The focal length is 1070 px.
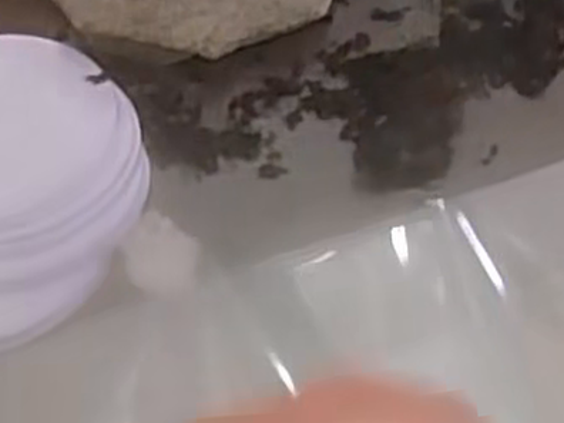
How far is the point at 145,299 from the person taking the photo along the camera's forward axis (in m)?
0.50

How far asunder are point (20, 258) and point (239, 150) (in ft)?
0.39

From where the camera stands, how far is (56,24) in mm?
574

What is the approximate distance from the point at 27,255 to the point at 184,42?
0.431 feet

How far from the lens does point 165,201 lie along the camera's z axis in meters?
0.53

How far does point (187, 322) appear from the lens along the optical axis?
49.5cm

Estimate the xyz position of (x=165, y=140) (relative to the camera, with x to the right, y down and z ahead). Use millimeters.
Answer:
(-59, -37, 550)

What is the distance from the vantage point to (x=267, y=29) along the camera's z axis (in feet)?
1.83

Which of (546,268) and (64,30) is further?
(64,30)

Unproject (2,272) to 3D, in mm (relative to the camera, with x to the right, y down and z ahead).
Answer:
(-128, 28, 506)

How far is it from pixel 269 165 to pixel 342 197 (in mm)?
42

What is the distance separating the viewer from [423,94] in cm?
55.0

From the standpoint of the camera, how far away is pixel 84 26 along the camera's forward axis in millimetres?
558

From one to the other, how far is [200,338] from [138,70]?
6.25 inches

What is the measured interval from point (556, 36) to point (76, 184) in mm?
266

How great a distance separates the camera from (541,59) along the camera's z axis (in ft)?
1.84

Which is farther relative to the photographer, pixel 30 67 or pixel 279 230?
pixel 30 67

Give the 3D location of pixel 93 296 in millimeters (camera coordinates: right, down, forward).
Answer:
(-86, 39, 503)

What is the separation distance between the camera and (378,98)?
55.2 centimetres
